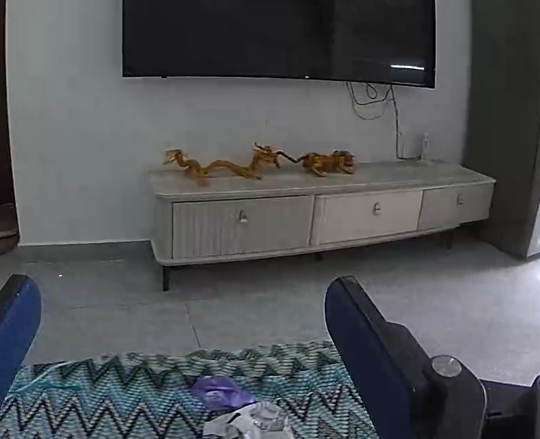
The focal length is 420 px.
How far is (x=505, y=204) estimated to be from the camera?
210.7 centimetres

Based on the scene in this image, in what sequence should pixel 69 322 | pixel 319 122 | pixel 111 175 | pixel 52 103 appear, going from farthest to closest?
pixel 319 122 > pixel 111 175 > pixel 52 103 > pixel 69 322

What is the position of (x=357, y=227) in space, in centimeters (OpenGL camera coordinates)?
(39.5, -4.2, -186.6)

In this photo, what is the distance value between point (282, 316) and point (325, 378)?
0.989 meters

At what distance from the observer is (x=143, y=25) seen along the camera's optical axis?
142.8 centimetres

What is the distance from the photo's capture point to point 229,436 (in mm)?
417

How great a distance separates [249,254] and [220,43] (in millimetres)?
865

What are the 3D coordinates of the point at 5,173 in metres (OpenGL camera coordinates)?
(-1.475, 0.231, -2.012)

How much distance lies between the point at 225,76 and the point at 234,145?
30.6 cm

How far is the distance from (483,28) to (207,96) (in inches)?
66.30

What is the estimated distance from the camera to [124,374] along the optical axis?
525 mm

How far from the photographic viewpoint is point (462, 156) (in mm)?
2387

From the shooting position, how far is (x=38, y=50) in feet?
4.520

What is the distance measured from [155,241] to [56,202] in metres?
0.484

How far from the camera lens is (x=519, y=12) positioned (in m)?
1.761

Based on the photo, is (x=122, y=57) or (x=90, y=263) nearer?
(x=122, y=57)

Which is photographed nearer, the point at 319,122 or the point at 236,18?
the point at 236,18

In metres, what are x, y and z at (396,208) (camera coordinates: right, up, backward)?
(0.597, 0.039, -1.915)

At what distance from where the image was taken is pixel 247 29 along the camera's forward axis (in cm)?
159.6

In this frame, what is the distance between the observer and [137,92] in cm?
157.1

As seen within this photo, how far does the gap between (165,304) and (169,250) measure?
20.6cm

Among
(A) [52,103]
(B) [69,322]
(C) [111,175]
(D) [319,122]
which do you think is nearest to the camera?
(B) [69,322]
